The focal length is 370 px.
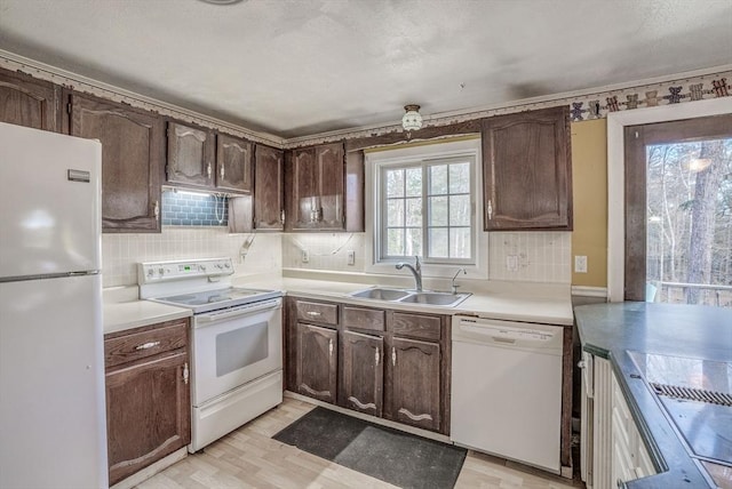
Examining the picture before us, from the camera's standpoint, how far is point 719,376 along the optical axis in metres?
1.13

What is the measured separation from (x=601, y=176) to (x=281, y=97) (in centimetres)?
212

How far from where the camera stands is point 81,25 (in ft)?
5.17

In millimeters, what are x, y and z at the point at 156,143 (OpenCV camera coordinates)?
(-1314, -634, 2299)

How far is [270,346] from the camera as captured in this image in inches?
106

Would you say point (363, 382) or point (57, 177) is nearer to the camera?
point (57, 177)

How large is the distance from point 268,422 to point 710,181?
313 centimetres

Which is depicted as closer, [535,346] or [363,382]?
[535,346]

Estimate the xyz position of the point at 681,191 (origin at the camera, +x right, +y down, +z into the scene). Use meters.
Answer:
(1.86, -0.31, 2.17)

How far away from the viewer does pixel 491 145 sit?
233 cm

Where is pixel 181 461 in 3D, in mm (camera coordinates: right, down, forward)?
(-1074, 1260, 2135)

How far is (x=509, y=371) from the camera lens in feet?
6.62

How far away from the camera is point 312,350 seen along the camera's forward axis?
8.95ft

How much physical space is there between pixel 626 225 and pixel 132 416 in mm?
3022

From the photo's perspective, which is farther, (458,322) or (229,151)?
(229,151)

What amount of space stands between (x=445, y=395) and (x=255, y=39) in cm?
218

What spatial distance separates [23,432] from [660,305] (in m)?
3.18

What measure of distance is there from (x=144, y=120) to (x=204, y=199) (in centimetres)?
77

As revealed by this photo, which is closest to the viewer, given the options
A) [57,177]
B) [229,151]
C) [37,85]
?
[57,177]

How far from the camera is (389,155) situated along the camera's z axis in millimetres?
3025

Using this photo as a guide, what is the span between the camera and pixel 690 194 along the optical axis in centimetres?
215

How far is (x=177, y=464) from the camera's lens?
2105mm

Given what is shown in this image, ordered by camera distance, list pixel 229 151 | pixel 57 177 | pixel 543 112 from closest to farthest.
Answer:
pixel 57 177 → pixel 543 112 → pixel 229 151
